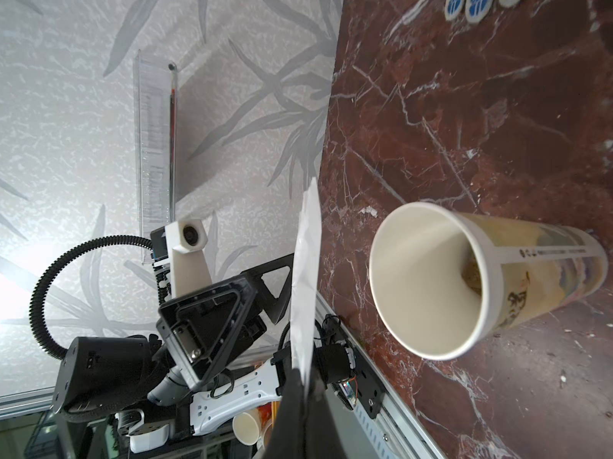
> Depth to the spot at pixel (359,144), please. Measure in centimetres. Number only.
49.4
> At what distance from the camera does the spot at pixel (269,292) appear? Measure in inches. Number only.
11.4
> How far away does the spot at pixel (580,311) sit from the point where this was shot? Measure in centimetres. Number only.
22.0
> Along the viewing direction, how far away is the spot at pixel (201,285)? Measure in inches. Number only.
10.4
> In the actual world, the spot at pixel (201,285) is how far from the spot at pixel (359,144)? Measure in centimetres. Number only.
37.2
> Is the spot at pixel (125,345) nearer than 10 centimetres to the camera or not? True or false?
false
